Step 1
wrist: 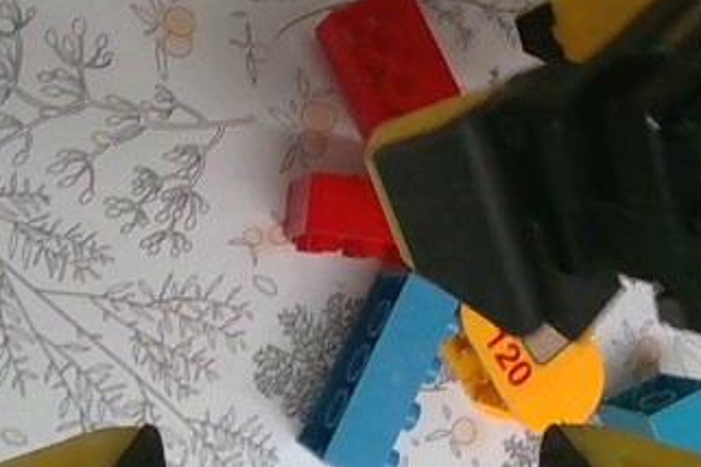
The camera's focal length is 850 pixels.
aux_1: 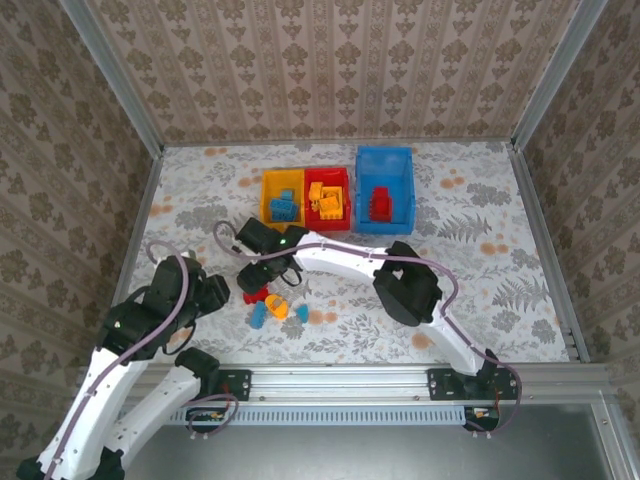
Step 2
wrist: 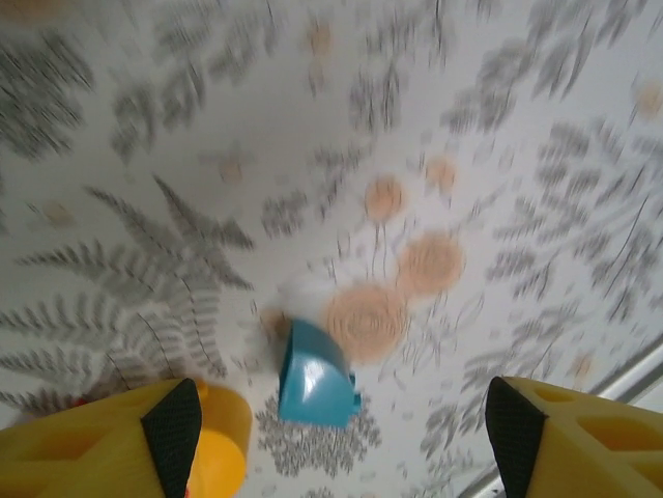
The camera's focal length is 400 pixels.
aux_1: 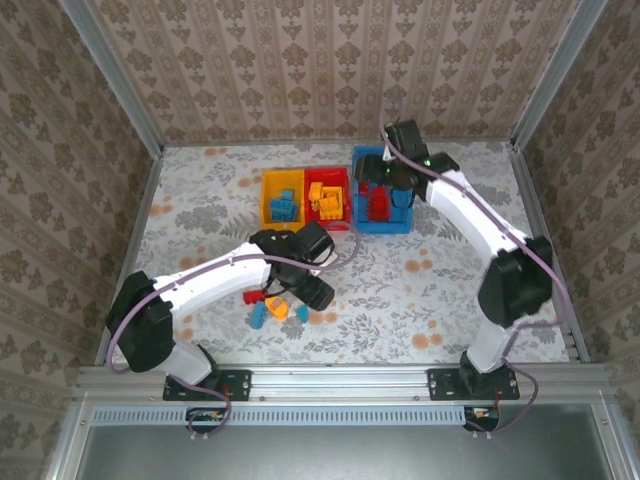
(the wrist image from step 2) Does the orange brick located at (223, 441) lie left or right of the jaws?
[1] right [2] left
2
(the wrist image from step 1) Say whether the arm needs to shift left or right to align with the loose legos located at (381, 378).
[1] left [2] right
2
